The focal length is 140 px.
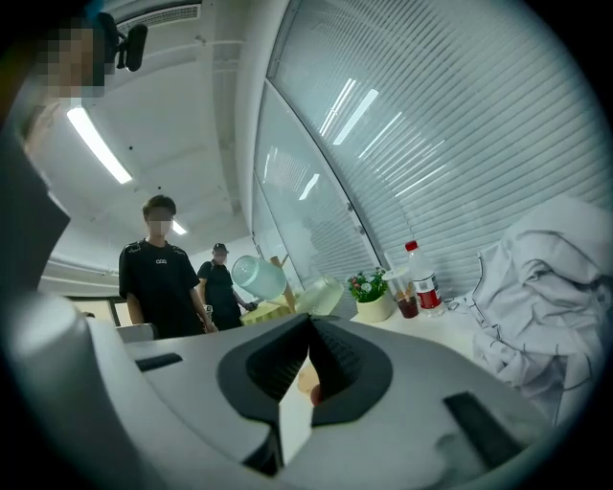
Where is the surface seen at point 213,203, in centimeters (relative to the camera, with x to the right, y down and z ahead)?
(-246.7, -96.6, 337.8)

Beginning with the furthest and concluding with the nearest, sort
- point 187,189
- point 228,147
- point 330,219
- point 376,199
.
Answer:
point 187,189 > point 228,147 > point 330,219 > point 376,199

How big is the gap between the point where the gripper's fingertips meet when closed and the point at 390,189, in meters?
0.486

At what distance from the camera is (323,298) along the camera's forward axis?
0.283 meters

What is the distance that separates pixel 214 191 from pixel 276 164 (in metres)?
2.836

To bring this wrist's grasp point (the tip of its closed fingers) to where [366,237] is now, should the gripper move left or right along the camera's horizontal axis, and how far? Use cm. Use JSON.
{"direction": "right", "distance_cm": 24.7}

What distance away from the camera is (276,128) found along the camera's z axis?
0.900 meters

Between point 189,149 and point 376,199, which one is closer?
point 376,199

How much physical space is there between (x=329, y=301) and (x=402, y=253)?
0.360 meters

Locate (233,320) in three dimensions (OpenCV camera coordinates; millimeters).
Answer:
(-839, 916, 1428)

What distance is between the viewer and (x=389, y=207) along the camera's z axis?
0.459 m

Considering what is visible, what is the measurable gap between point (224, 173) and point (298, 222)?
2.725 meters

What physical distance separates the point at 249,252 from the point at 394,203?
4.203 meters

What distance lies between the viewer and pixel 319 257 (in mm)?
1000

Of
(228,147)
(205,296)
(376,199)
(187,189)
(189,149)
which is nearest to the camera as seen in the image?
(376,199)

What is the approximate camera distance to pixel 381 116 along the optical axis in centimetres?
34.0

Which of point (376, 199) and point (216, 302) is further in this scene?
point (216, 302)

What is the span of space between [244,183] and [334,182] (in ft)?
7.779

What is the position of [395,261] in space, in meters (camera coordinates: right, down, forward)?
(0.339, 0.084, 0.505)

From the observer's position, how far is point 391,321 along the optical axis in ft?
1.341

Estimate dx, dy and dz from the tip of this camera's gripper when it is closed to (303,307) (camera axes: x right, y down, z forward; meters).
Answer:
(-0.001, 0.093, 0.189)

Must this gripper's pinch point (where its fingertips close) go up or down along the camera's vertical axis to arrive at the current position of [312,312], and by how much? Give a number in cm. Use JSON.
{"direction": "down", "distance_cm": 9.9}

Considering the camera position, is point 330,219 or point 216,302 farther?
point 216,302

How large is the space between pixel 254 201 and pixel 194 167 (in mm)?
1489

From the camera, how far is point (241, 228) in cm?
422.4

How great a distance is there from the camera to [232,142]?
217.0 cm

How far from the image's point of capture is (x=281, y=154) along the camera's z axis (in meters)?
0.971
